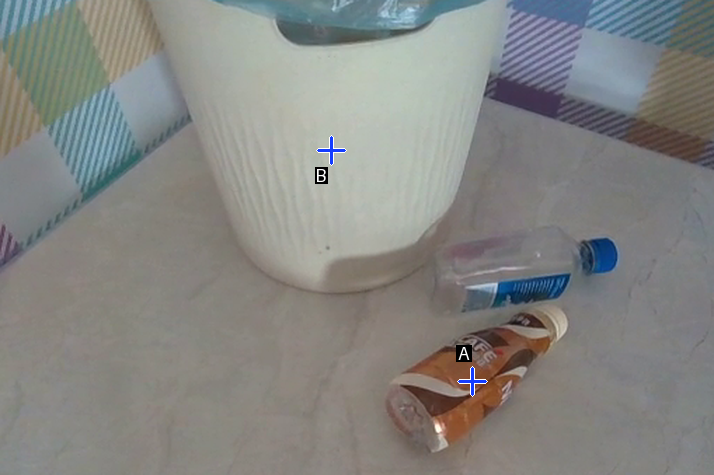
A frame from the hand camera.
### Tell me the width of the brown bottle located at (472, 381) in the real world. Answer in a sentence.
For the brown bottle located at (472, 381), the width is 0.055 metres.

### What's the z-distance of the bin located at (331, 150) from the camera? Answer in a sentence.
Looking through the camera, the bin located at (331, 150) is about 0.361 metres away.

